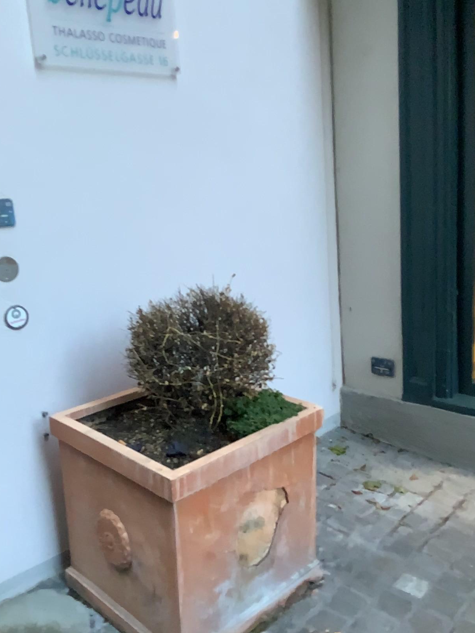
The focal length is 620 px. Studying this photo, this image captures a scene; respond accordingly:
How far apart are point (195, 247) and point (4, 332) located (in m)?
0.75

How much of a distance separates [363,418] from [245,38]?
1665 mm

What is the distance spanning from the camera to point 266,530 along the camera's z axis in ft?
5.43

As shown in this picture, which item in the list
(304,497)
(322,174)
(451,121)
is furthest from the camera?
(322,174)

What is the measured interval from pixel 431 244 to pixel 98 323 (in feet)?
4.36

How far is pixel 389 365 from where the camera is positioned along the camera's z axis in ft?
8.86

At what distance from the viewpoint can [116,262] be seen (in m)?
1.99

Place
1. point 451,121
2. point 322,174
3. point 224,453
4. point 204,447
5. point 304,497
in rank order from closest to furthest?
1. point 224,453
2. point 204,447
3. point 304,497
4. point 451,121
5. point 322,174

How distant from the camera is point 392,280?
103 inches

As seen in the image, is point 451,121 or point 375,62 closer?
point 451,121

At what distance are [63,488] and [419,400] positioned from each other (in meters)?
1.50

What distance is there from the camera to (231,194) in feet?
7.59

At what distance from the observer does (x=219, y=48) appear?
2.21m

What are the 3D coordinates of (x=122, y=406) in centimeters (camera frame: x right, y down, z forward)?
(-35, 27, 189)

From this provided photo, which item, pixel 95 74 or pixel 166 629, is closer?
pixel 166 629

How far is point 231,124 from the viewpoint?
2.28 metres

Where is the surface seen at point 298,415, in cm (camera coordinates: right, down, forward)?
(17, 27, 169)

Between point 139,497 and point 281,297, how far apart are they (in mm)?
1257

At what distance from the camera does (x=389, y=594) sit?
1.76 meters

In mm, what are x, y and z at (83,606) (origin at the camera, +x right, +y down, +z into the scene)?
(-443, 838, 1778)

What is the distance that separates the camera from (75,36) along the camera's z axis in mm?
1820

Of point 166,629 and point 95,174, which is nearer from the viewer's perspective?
point 166,629

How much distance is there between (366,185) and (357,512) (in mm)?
1318
